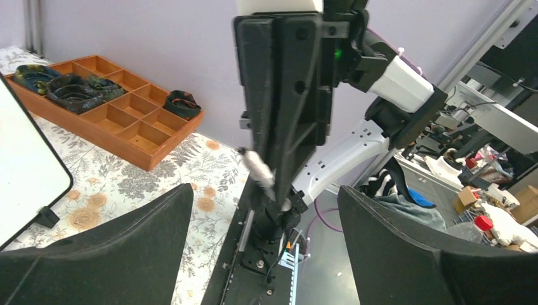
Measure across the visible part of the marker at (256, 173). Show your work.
Physical size ≈ 1.3 cm
Opposite edges: (250, 178), (267, 165)
Size in the image = sqrt((267 - 250)^2 + (178 - 165)^2) = 21 px
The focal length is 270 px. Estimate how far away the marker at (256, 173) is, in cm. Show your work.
Distance from the camera = focal length * physical size / size in the image = 270 * 1.3 / 21 = 16.7 cm
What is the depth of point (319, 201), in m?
0.775
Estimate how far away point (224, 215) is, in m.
0.595
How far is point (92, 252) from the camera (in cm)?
6.3
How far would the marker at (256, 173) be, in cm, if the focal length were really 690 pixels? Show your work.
Distance from the camera = focal length * physical size / size in the image = 690 * 1.3 / 21 = 42.7 cm
